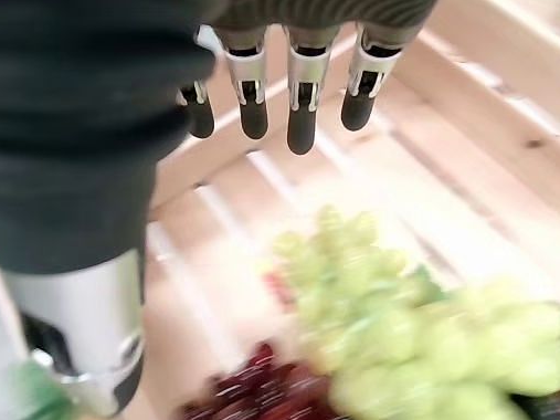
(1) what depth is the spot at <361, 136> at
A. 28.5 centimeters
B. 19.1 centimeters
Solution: A
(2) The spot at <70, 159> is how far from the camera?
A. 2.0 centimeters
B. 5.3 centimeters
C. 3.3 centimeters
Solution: B
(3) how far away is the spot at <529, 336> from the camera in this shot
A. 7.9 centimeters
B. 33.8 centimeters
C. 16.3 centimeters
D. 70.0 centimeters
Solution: C
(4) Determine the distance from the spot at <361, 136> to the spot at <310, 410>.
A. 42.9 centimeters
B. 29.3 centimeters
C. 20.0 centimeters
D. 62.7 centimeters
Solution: C
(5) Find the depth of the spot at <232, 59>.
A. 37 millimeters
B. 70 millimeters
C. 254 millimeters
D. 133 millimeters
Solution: D
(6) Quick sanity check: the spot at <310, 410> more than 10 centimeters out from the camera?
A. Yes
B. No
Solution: A
